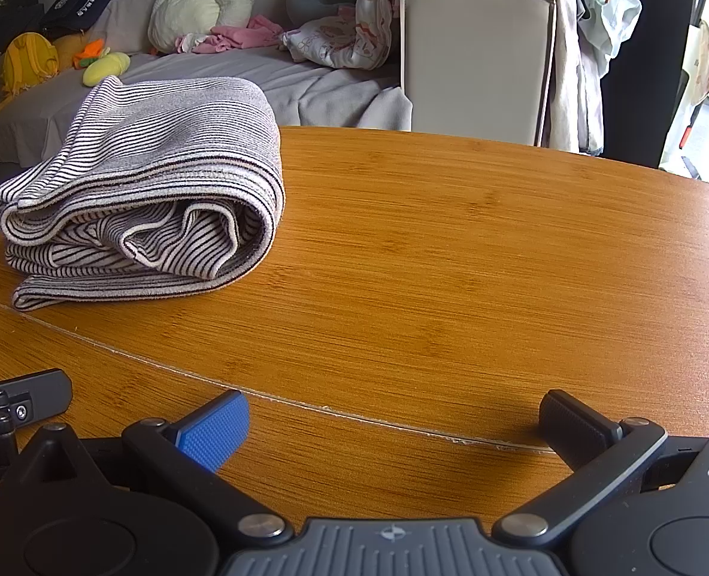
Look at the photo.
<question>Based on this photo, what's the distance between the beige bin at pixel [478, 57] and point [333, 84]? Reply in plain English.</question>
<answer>Between the beige bin at pixel [478, 57] and point [333, 84], the distance is 0.279 m.</answer>
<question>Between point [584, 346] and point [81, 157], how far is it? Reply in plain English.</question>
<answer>Taking depth into account, point [81, 157] and point [584, 346] are 0.287 m apart.</answer>
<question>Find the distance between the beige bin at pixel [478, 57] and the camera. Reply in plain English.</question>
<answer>From the lens, the beige bin at pixel [478, 57] is about 0.604 m away.</answer>
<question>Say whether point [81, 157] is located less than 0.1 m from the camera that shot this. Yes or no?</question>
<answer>no</answer>
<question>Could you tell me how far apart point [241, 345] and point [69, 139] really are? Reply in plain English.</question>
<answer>distance from point [241, 345] to point [69, 139] is roughly 0.192 m</answer>
